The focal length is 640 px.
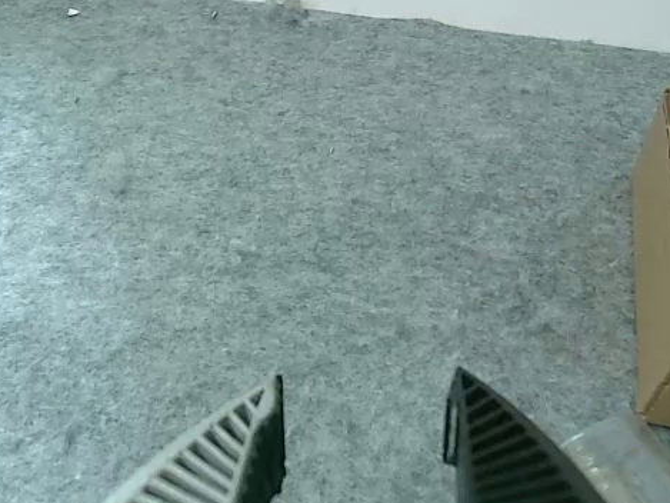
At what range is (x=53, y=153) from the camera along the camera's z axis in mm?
377

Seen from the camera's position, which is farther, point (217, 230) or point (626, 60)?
point (626, 60)

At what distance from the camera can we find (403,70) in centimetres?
43.0

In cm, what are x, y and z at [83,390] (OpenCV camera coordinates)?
(-10.3, 5.7, 26.5)

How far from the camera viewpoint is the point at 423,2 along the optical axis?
1.626 feet

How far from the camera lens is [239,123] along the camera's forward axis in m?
0.396

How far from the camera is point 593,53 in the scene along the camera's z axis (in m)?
0.447

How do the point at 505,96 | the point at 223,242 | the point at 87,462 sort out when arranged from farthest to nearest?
the point at 505,96 → the point at 223,242 → the point at 87,462

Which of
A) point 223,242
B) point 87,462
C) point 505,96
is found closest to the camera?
point 87,462

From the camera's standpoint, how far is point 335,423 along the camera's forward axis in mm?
252

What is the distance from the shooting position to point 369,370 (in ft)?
0.887

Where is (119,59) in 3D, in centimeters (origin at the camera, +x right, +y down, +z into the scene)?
(-14.4, -12.8, 44.4)

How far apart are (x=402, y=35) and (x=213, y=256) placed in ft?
0.766

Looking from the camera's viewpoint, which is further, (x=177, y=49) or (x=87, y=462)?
(x=177, y=49)

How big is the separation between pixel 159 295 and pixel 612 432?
205 mm

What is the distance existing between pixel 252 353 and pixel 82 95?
0.233m

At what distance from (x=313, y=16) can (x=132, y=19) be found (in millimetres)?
130

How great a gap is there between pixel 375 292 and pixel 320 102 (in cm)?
15.7

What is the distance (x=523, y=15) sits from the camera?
483 millimetres

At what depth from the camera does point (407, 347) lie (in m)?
0.278

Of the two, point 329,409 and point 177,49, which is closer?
point 329,409

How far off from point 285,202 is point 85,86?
0.172 m

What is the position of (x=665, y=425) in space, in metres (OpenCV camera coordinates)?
(0.131, 0.069, 0.250)
